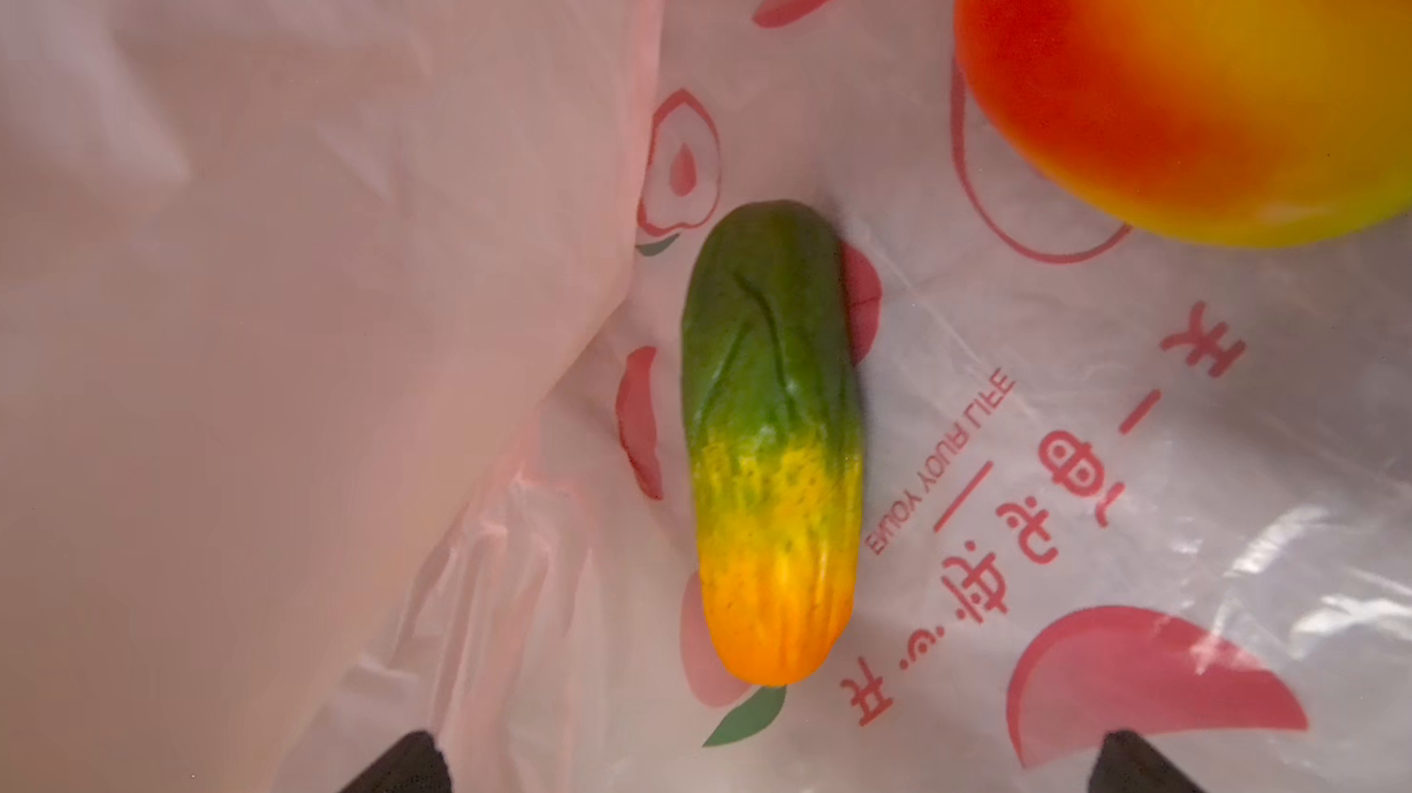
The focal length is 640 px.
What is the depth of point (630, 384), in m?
0.265
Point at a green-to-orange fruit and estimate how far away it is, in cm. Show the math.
Pixel: (772, 441)
Endpoints: (687, 453), (864, 434)
Size in pixels = √((864 − 687)² + (453 − 434)²) = 178 px
Physical size ≈ 4.9 cm
Depth = focal length × physical size / size in pixels = 640 × 4.9 / 178 = 17.6 cm
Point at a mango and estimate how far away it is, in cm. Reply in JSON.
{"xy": [1241, 47], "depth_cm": 10.9}
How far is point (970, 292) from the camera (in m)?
0.164
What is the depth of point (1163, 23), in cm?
11.5
